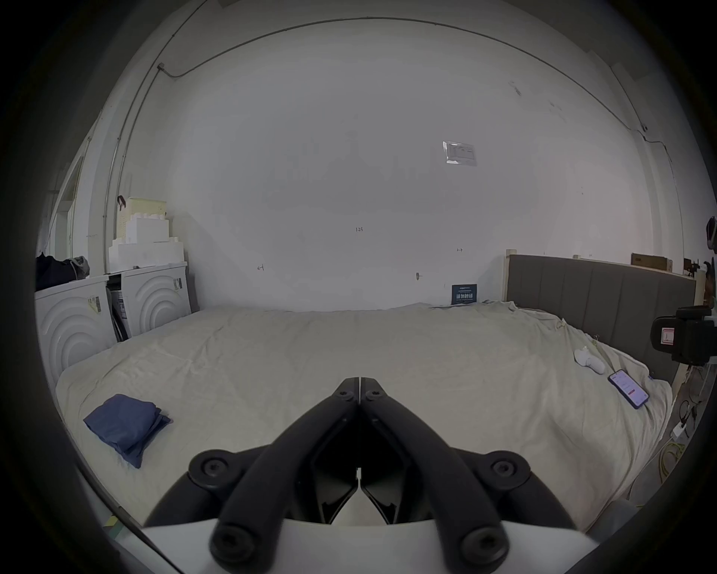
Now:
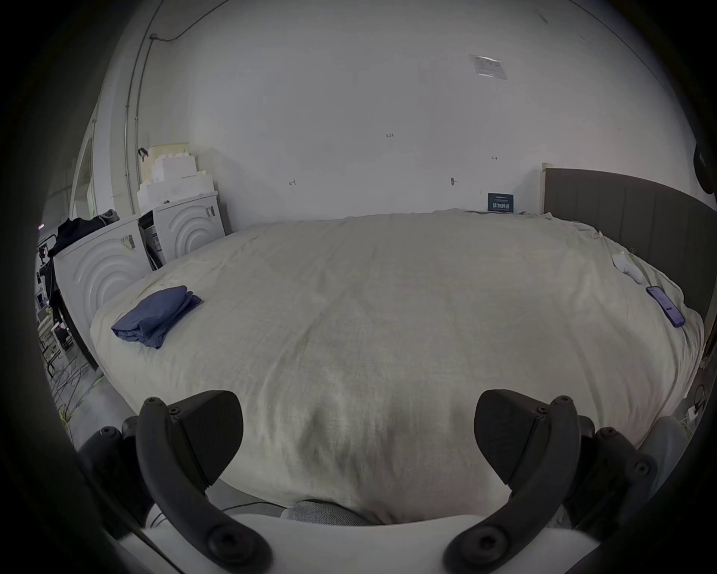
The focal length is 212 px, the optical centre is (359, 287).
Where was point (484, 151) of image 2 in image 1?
[449, 244]
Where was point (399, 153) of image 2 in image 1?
[367, 248]
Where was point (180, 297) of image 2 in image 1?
[151, 416]
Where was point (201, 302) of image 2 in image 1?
[170, 421]
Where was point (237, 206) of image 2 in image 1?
[205, 281]
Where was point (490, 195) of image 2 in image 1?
[454, 287]
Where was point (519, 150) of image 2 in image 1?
[484, 238]
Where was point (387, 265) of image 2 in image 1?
hidden
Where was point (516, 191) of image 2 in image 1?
[479, 280]
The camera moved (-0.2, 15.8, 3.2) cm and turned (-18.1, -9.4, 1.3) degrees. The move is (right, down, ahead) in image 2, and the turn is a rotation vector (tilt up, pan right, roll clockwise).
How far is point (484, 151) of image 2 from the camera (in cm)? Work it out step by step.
Same point in image 1: (449, 244)
Lens distortion: too large to triangulate
Depth ≈ 90.6 cm
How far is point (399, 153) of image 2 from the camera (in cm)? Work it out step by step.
Same point in image 1: (367, 248)
Lens distortion: too large to triangulate
Depth ≈ 102.4 cm
